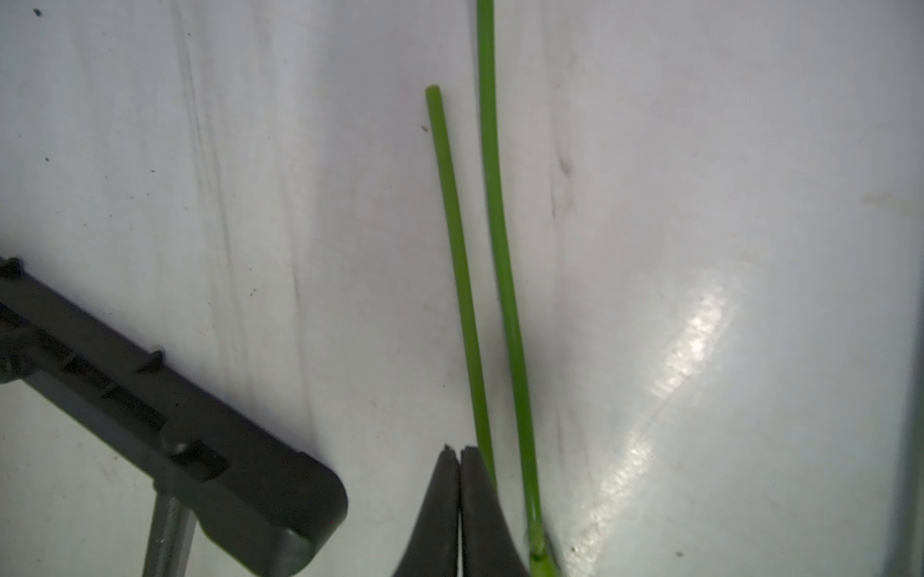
vertical aim offset for the green stem at pixel (434, 99), gripper frame ... 9 cm up.
